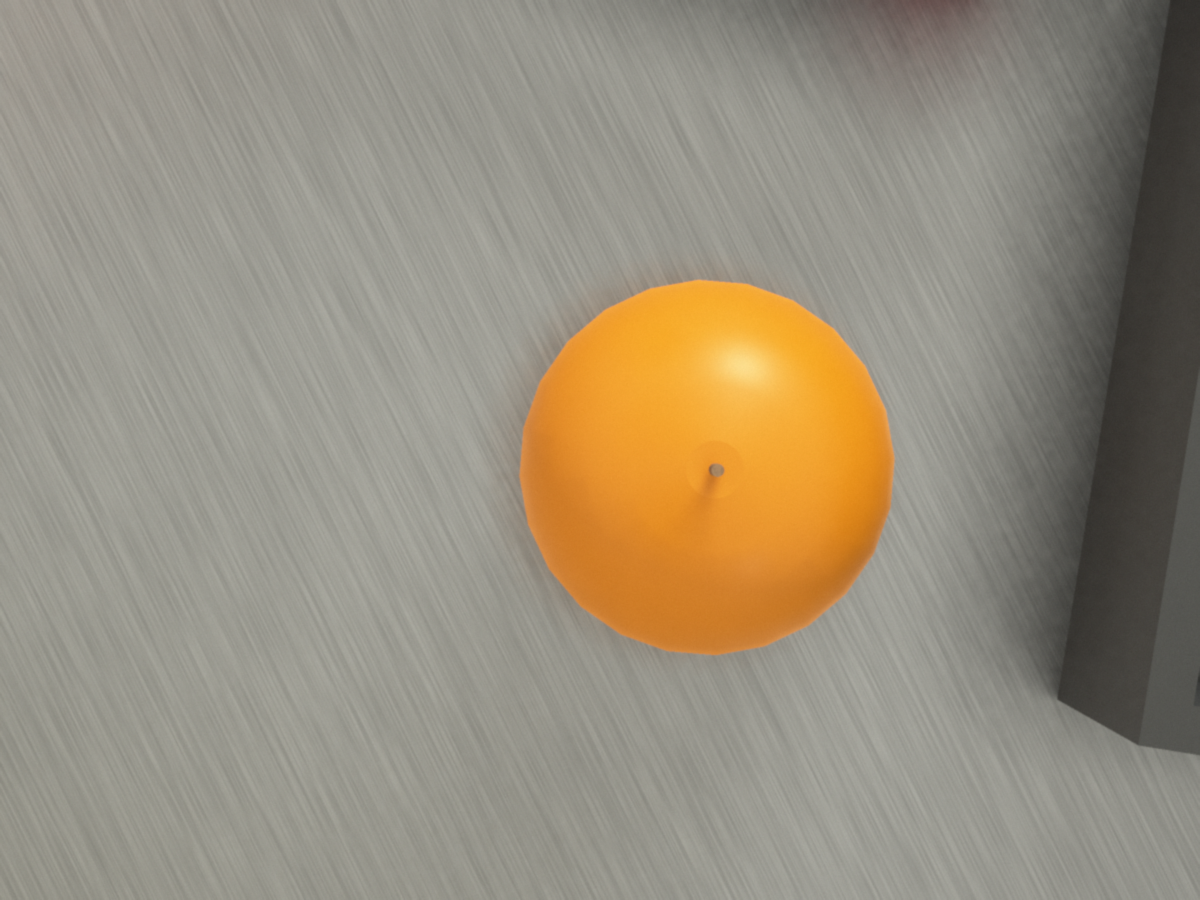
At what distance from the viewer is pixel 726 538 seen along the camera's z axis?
1.398 ft

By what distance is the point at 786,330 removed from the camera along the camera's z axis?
1.436ft

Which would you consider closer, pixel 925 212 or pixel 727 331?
pixel 727 331

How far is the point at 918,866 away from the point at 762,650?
0.061m

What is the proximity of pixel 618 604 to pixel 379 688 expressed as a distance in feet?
0.269

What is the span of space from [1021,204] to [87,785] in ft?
0.828

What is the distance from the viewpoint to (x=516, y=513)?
0.497 metres

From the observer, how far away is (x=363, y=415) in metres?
0.497

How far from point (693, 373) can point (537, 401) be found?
4.0 centimetres

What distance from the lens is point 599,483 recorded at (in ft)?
1.411

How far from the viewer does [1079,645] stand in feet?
1.589

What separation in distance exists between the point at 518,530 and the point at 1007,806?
5.07 inches

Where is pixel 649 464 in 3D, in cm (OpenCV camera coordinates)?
(1.0, 0.3, 42.6)

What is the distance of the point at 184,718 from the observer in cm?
49.8

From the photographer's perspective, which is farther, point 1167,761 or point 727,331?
point 1167,761

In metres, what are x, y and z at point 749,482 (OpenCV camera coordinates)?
(0.029, 0.006, 0.425)

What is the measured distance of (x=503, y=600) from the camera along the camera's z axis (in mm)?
498

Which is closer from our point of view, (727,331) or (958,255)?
(727,331)

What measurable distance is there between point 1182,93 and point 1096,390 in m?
0.070

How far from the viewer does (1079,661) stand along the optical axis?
482mm

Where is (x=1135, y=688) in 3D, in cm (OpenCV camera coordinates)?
(10.7, 4.7, 43.1)
